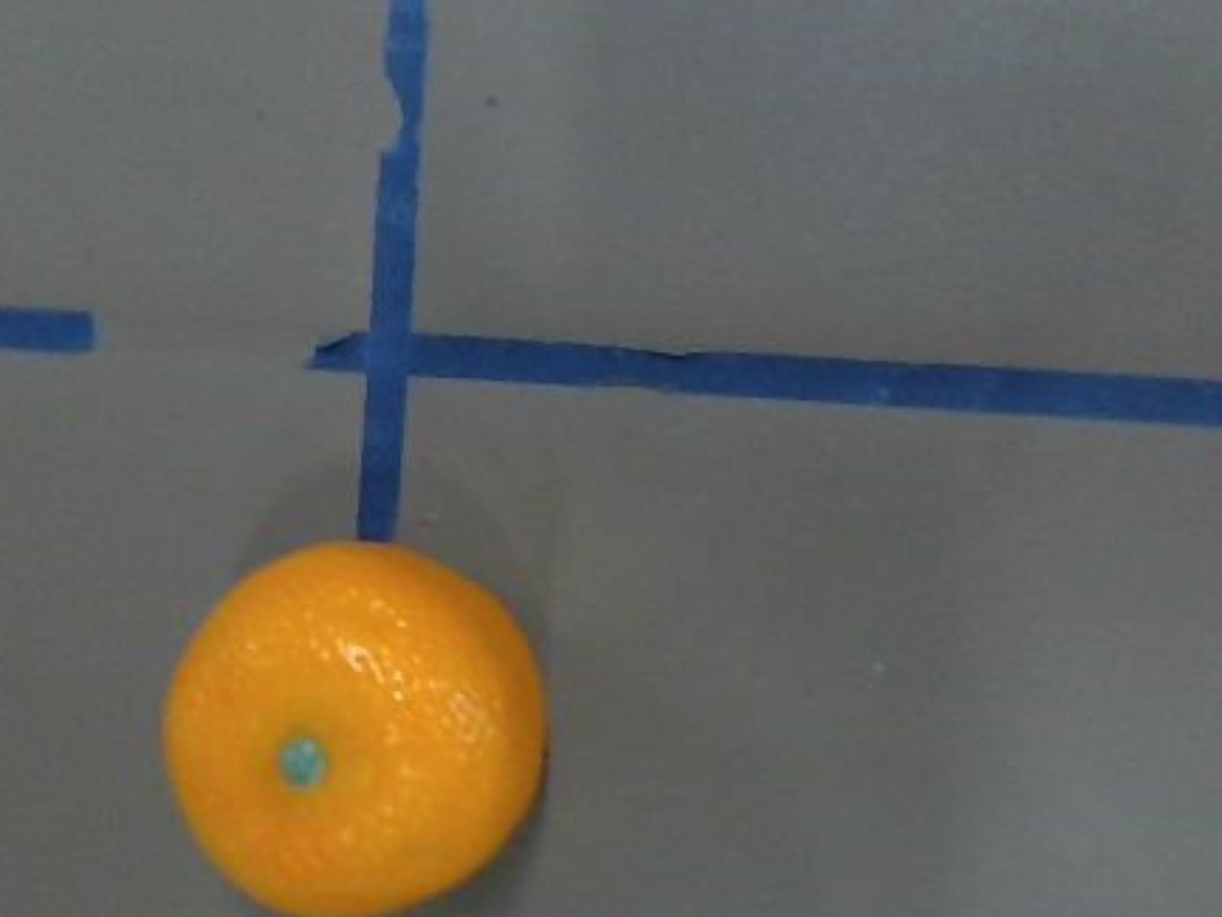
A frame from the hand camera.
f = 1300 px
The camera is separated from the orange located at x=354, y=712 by 0.245 m.
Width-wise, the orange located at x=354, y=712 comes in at 0.074 m.
